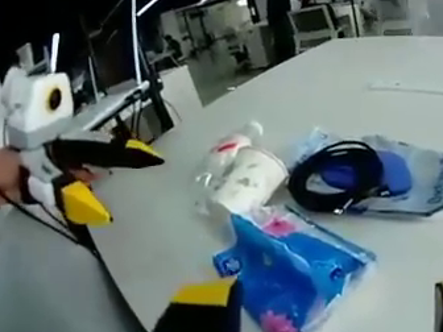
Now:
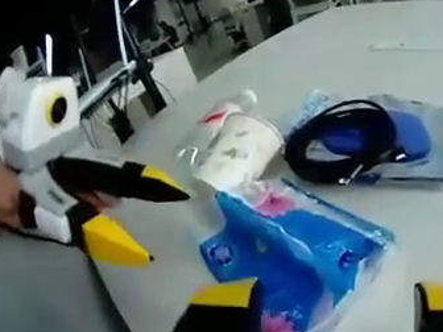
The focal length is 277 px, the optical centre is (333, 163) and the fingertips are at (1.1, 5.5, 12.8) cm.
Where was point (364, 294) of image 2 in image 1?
[349, 301]
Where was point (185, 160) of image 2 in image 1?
[201, 183]
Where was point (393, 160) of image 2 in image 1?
[379, 195]
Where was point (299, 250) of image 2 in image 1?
[299, 264]
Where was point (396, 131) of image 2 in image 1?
[383, 170]
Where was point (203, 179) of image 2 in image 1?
[219, 202]
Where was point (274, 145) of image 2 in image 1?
[280, 177]
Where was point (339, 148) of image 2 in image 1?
[334, 182]
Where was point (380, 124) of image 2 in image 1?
[370, 163]
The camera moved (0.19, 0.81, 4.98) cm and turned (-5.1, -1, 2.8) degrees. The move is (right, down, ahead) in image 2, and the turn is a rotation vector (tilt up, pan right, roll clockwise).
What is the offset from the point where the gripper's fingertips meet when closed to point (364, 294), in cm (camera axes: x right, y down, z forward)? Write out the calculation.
Same point in image 1: (349, 301)
Lens distortion: too large to triangulate
Depth by eye ≈ 16.6 cm
Right of the camera ≈ 2.1 cm
Down from the camera ≈ 8.5 cm
From the fingertips = (right, down, depth) - fingertips = (2.1, 8.5, 16.6) - (1.1, 5.5, 12.8) = (1.0, 3.0, 3.8) cm
Between the fingers? no
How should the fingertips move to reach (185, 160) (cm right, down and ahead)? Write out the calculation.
Same point in image 1: (201, 183)
Lens distortion: too large to triangulate
Depth by eye ≈ 25.9 cm
Right of the camera ≈ -15.4 cm
Down from the camera ≈ -0.4 cm
From the fingertips = (right, down, depth) - fingertips = (-15.4, -0.4, 25.9) - (1.1, 5.5, 12.8) = (-16.5, -5.9, 13.1) cm
Between the fingers? no
